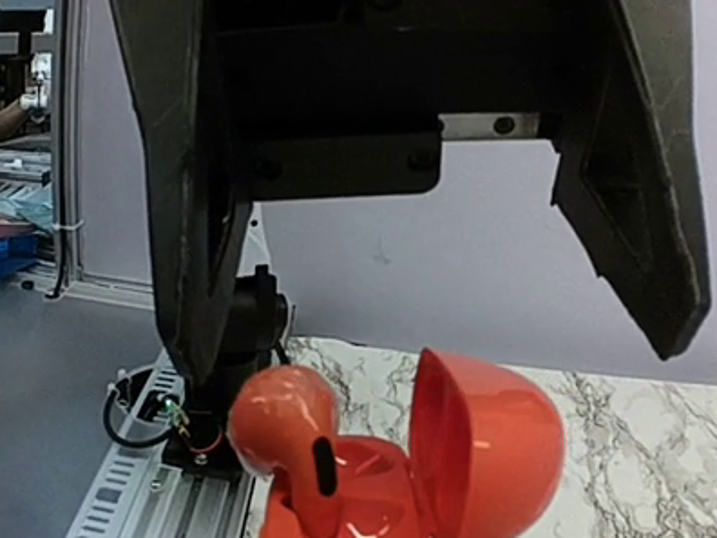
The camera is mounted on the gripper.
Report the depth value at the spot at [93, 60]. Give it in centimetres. About 65.0 cm
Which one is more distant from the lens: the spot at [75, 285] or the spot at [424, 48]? The spot at [75, 285]
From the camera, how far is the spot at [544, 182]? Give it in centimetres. About 70.9 cm
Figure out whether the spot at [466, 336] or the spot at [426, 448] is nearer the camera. The spot at [426, 448]
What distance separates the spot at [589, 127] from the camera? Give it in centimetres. About 13.3 cm
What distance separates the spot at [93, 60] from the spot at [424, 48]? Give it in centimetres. About 63.0 cm
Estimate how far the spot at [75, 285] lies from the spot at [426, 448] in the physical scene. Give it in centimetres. About 75.4 cm
